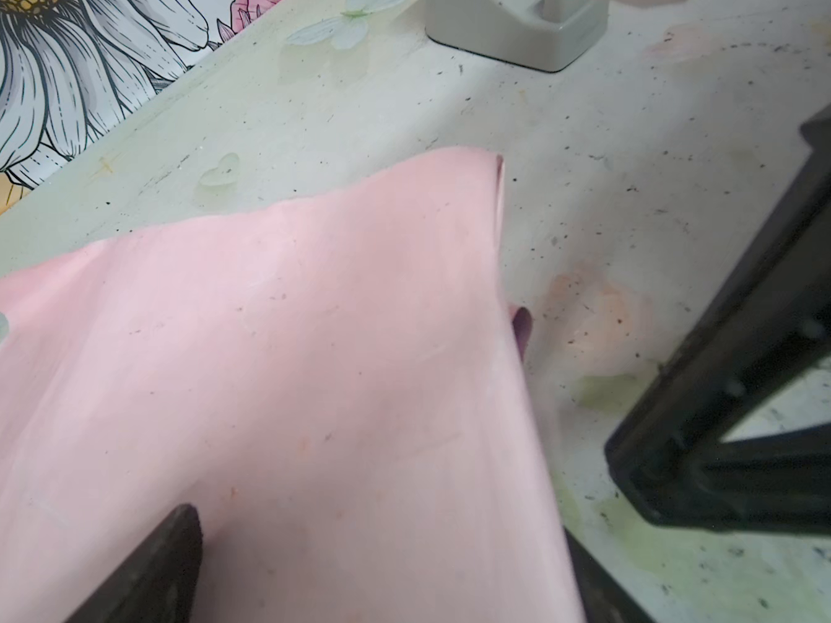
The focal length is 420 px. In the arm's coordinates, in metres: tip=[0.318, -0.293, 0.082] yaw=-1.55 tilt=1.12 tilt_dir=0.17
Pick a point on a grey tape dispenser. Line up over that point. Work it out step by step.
Grey tape dispenser: pixel (507, 19)
Where the gripper would land: (357, 533)
Gap right in the image ≈ 0.087 m
Gap up in the image ≈ 0.261 m
Image right, in the arm's axes = (cos(yaw), sin(yaw)) = (cos(-1.55), sin(-1.55)) = (0.021, -1.000)
Image up, in the arm's axes = (-sin(yaw), cos(yaw)) = (1.000, 0.021)
Move = gap right * image right + gap up * image up = 0.087 * (0.021, -1.000) + 0.261 * (1.000, 0.021) = (0.263, -0.082) m
Goal = tip + move = (0.318, -0.293) + (0.263, -0.082) = (0.581, -0.375) m
Length of the move = sqrt(0.263^2 + (-0.082)^2) = 0.275 m
Lined up before the move (within 0.02 m)? 0.275 >= 0.02, so no
